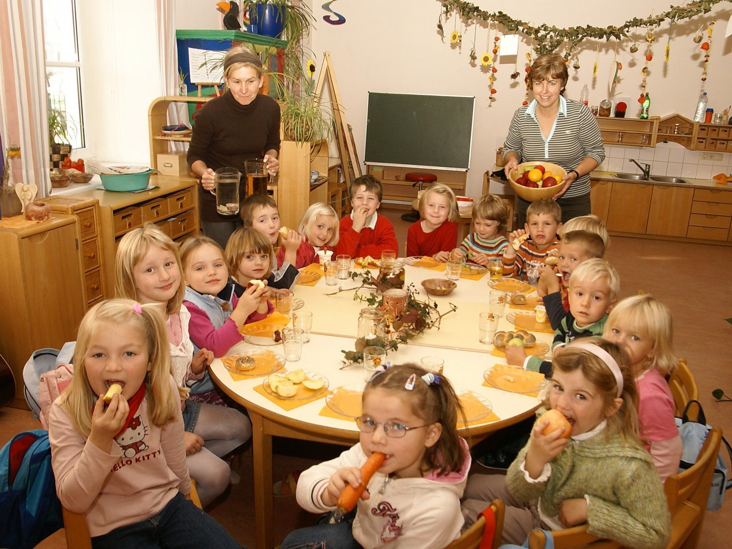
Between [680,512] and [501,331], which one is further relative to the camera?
[501,331]

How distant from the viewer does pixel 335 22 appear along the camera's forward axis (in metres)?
7.72

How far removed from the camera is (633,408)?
1.65 metres

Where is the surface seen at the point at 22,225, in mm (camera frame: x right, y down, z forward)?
(-1766, -252, 3176)

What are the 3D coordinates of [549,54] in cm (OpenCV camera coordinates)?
(110, -132, 371)

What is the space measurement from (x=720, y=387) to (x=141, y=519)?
3493 millimetres

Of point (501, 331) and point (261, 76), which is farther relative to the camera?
point (261, 76)

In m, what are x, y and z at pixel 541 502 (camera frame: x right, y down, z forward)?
(0.49, 0.64, 1.73)

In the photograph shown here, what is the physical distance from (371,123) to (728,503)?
239 inches

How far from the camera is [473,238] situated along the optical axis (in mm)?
3768

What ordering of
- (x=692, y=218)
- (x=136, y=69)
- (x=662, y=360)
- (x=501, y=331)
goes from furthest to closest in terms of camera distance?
(x=692, y=218), (x=136, y=69), (x=501, y=331), (x=662, y=360)

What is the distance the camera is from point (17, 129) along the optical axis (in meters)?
3.69

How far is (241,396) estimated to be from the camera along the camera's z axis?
1974mm

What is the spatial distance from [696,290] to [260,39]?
455 cm

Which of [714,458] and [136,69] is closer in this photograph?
[714,458]

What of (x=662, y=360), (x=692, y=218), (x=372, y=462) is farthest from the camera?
(x=692, y=218)

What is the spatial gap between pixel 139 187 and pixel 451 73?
4729 mm

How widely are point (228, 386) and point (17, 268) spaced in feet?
5.71

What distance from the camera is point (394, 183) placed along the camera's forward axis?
8094mm

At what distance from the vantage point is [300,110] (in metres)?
4.93

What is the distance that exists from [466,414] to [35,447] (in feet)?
3.95

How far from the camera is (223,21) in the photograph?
5684 millimetres

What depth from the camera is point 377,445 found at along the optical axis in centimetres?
146
